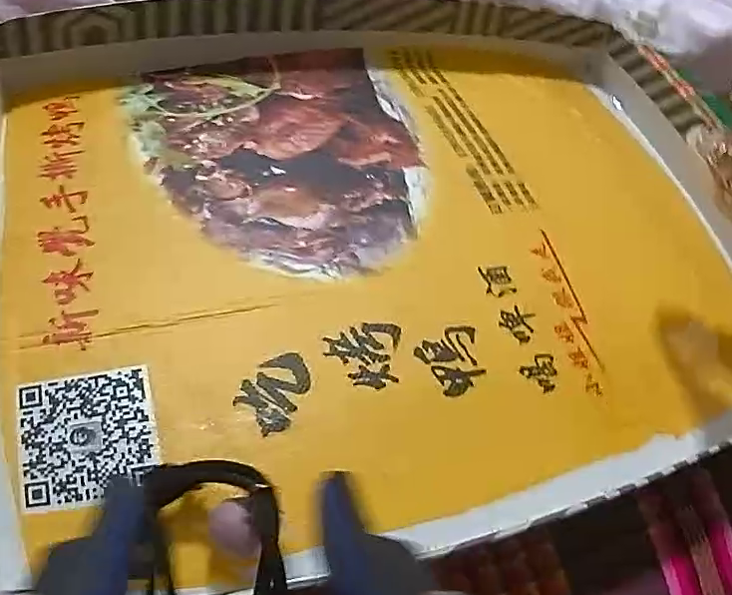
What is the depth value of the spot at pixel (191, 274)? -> ~19 centimetres
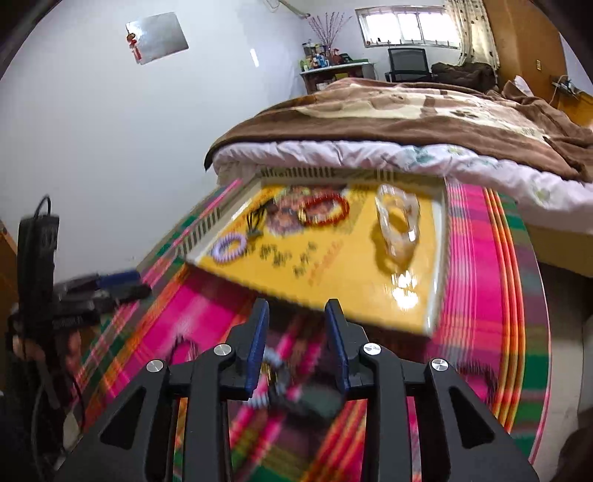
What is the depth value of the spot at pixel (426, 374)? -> ~6 centimetres
